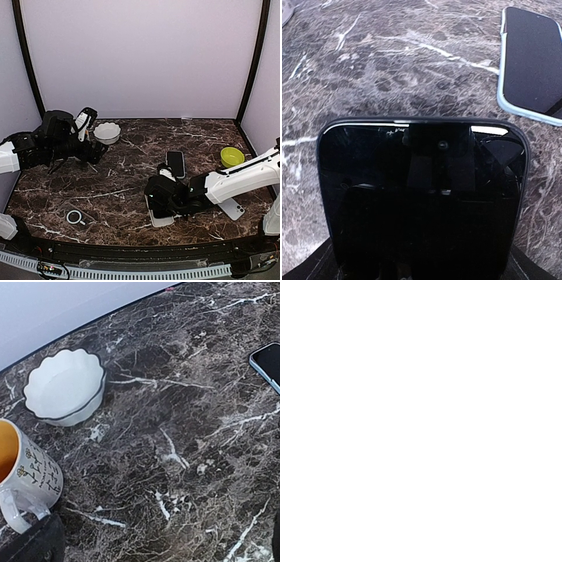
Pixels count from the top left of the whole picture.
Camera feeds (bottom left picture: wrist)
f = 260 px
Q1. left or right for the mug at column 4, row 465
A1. Left

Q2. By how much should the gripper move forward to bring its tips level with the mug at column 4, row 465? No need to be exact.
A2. About 6 inches

